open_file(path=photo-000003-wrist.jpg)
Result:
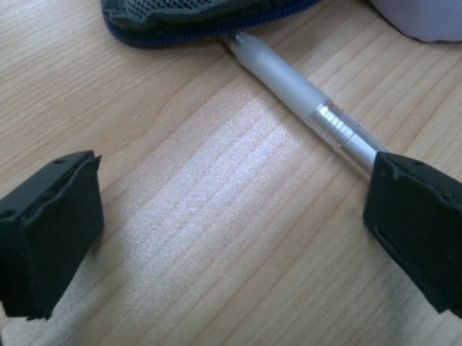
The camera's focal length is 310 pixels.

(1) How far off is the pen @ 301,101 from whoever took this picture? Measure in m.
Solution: about 0.111 m
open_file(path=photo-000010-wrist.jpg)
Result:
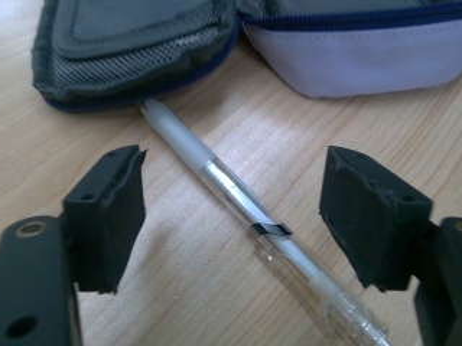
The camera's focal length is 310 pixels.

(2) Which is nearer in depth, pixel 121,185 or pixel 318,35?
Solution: pixel 121,185
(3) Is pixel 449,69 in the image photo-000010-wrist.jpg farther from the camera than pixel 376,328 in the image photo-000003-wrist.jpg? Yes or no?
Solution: yes
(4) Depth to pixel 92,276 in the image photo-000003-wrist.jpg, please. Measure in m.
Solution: about 0.091 m
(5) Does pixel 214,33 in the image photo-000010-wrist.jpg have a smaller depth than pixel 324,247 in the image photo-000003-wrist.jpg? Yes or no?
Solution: no
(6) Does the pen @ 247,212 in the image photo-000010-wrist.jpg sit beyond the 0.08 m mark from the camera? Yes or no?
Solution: yes
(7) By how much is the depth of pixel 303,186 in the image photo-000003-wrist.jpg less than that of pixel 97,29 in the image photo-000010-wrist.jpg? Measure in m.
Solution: 0.036 m
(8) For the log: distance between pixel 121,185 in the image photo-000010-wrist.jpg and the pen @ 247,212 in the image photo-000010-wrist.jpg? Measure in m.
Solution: about 0.056 m
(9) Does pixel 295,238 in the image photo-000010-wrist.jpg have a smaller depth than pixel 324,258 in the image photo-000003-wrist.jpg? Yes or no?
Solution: no
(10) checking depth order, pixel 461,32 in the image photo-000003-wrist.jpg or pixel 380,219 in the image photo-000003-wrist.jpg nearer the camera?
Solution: pixel 380,219 in the image photo-000003-wrist.jpg
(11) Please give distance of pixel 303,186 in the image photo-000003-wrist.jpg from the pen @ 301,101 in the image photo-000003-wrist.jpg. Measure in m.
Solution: about 0.030 m
